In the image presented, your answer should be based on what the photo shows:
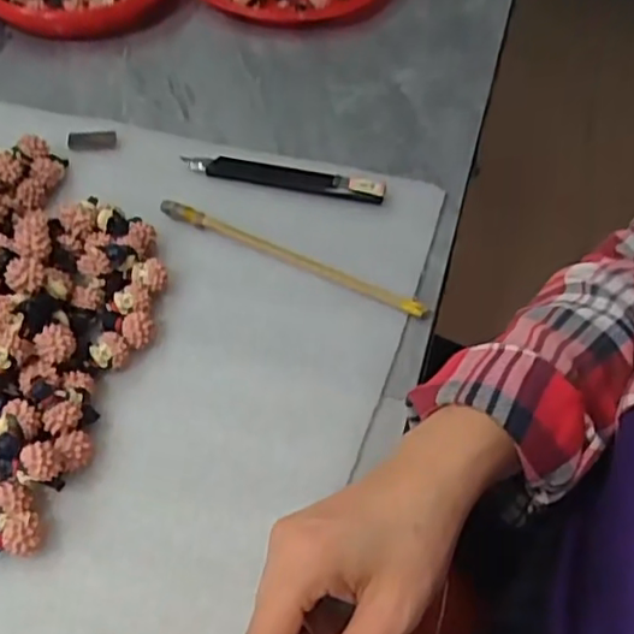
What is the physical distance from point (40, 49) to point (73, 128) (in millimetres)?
114

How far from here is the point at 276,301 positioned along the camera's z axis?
44.9 cm

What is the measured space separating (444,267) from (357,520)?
22.8 centimetres

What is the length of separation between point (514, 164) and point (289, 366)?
2.523 ft

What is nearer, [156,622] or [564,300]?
[156,622]

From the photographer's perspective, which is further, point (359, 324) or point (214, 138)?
point (214, 138)

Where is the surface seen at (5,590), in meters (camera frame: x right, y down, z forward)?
(-0.151, 0.132, 0.339)

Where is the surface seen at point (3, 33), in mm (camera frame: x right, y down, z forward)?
(-265, -239, 613)

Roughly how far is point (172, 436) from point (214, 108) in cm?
28.7

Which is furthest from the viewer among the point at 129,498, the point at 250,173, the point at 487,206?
the point at 487,206

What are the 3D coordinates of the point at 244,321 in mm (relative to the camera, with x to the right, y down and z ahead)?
(-44, 3, 439)

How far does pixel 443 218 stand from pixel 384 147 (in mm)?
76

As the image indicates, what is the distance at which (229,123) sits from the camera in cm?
55.2

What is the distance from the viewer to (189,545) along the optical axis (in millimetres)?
358

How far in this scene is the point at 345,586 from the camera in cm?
28.3

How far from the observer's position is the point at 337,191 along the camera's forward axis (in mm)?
496

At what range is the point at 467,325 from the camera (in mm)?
1369

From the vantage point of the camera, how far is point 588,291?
378 millimetres

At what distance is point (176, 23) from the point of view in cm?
64.7

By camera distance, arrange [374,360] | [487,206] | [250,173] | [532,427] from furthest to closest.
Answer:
[487,206], [250,173], [374,360], [532,427]

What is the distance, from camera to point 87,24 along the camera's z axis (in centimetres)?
62.8

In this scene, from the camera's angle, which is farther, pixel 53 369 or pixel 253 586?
pixel 53 369

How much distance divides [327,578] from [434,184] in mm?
308
